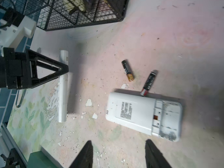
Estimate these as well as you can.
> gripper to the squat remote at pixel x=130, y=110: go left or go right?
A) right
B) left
A
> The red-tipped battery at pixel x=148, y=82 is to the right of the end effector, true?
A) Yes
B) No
A
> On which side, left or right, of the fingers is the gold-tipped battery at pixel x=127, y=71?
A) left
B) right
B
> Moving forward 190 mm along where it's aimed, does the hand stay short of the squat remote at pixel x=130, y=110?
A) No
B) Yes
A
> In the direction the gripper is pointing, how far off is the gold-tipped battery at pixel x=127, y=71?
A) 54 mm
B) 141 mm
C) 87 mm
B
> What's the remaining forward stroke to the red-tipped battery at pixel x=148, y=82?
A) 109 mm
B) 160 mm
A
